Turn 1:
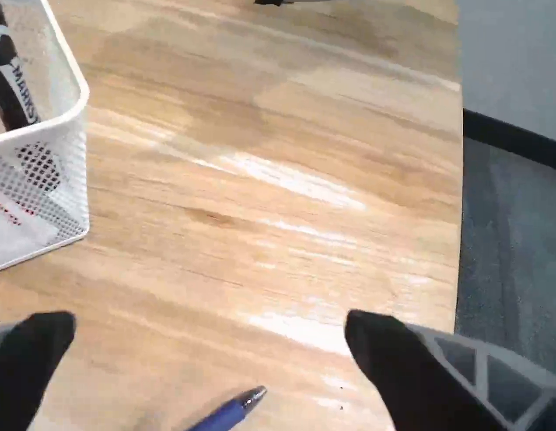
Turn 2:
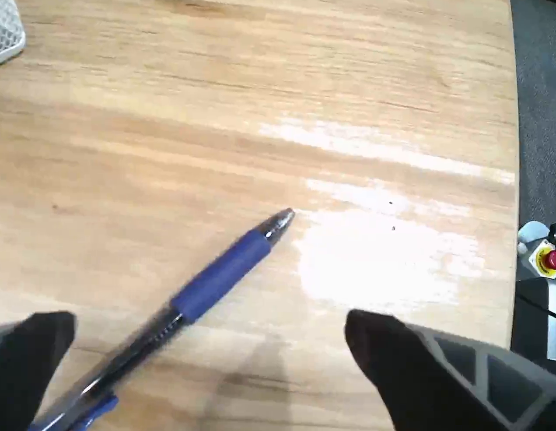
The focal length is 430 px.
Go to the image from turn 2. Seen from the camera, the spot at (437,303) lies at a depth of 16.7 centimeters.
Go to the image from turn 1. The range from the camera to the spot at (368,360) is 10.8 centimeters.
